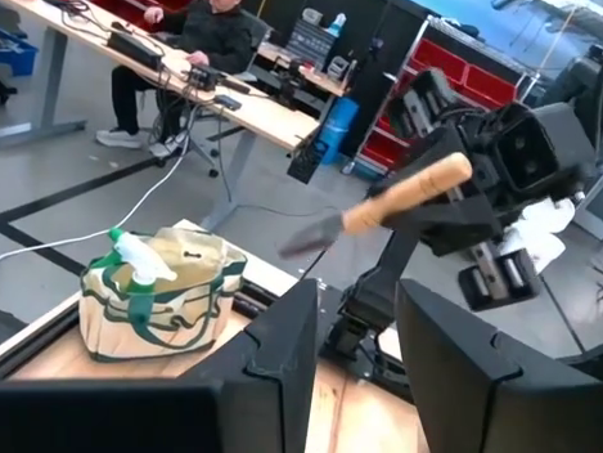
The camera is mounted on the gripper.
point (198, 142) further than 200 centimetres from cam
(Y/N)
Y.
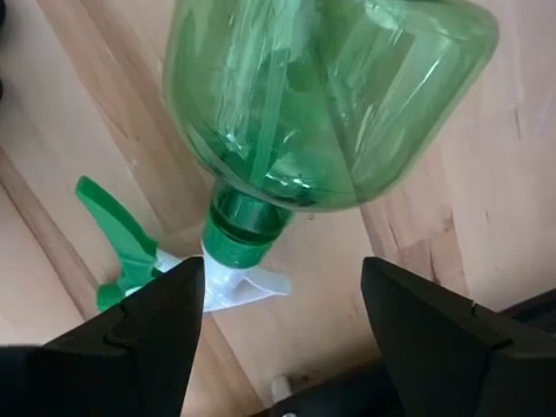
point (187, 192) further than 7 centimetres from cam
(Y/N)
Y.
